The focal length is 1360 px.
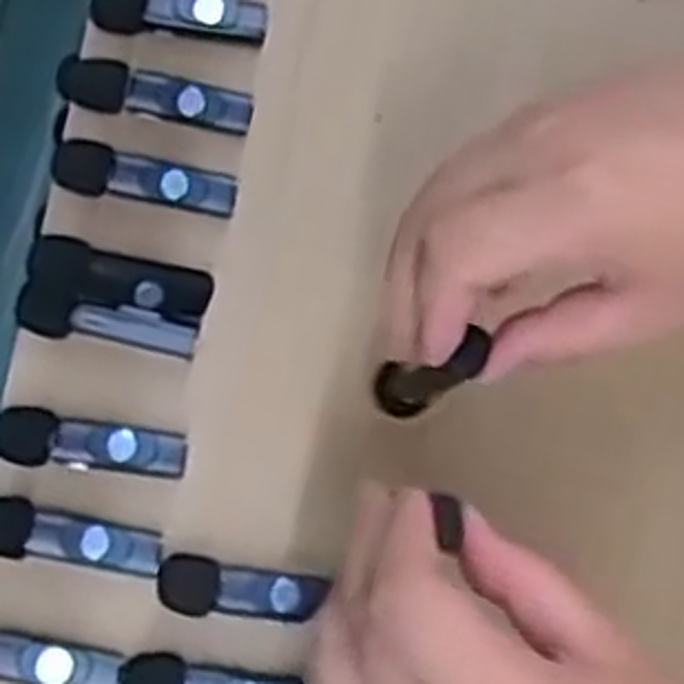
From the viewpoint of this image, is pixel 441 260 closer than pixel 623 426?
Yes

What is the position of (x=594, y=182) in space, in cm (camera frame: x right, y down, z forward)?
(6.4, -4.1, 35.2)

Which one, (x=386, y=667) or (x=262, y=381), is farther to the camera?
(x=262, y=381)

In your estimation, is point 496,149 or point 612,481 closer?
point 496,149

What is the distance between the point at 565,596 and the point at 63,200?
22.4 cm

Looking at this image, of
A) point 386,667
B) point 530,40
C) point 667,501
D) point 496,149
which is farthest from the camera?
point 530,40

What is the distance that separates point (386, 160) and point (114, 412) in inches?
5.34

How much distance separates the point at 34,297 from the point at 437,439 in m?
0.146

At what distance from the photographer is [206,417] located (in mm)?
474

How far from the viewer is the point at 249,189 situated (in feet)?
1.594

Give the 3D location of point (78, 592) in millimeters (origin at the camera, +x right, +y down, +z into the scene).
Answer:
(-89, 84, 464)

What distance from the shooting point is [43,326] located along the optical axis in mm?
468

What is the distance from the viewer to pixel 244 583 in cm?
47.1

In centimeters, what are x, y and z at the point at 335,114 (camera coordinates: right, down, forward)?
(-0.2, -8.4, 50.1)

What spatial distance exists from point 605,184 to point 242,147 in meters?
0.172

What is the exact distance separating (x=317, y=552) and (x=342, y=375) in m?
0.060

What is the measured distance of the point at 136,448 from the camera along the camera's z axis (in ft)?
1.533

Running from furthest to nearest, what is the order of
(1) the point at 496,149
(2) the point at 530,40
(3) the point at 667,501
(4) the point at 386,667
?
(2) the point at 530,40 → (3) the point at 667,501 → (1) the point at 496,149 → (4) the point at 386,667

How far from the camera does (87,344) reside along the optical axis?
0.470 meters

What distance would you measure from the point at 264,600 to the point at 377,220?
0.139m

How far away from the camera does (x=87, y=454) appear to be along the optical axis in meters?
0.467

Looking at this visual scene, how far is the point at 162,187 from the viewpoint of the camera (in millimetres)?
477

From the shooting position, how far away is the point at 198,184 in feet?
1.577
